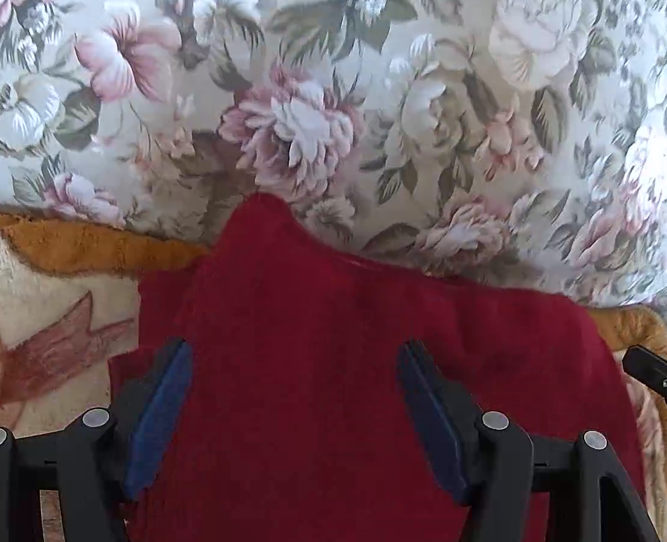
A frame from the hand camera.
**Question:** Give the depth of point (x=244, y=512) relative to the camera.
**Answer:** About 0.124 metres from the camera.

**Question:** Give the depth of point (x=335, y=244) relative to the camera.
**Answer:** About 0.260 metres from the camera.

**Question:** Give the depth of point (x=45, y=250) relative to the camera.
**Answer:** About 0.185 metres from the camera.

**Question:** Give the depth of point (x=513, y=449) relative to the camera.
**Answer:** About 0.068 metres from the camera.

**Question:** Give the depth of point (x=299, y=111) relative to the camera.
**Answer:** About 0.196 metres from the camera.

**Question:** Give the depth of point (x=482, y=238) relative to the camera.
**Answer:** About 0.274 metres from the camera.

